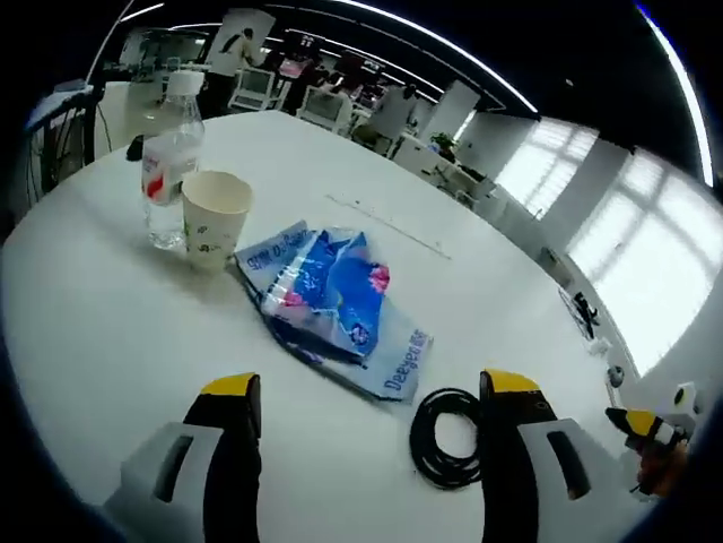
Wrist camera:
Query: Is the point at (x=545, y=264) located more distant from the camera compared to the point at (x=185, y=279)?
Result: Yep
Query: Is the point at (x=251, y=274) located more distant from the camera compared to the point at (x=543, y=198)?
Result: Nope
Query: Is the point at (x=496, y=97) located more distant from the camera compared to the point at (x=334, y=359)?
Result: Yep
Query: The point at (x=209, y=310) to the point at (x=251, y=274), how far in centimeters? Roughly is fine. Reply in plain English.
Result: Straight-line distance, the point at (x=209, y=310) to the point at (x=251, y=274): 6 centimetres.
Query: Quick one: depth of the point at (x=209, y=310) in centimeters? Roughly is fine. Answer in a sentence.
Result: Looking through the camera, the point at (x=209, y=310) is about 18 centimetres away.
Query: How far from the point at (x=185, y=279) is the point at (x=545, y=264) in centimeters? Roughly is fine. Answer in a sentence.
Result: The straight-line distance between the point at (x=545, y=264) and the point at (x=185, y=279) is 234 centimetres.
